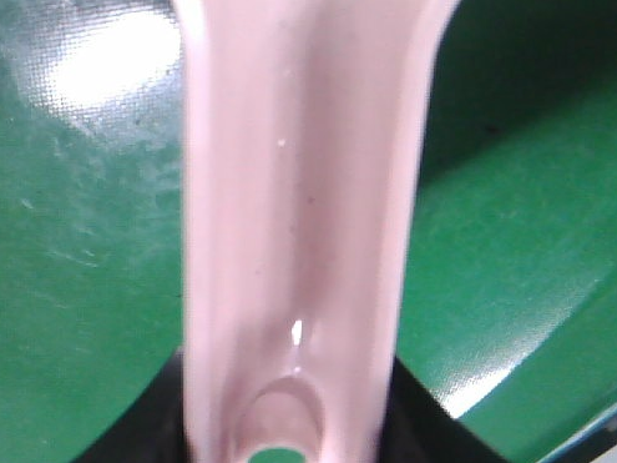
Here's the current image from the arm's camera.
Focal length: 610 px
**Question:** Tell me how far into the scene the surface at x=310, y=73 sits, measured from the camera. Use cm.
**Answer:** 10.5 cm

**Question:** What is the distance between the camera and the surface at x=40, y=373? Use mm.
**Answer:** 210 mm

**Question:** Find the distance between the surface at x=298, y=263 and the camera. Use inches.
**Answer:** 4.3 in

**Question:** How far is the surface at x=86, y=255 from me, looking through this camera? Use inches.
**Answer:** 7.1 in

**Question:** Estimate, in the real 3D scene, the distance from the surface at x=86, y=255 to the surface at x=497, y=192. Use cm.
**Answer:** 11.9 cm

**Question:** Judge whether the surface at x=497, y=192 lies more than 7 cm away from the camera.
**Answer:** Yes

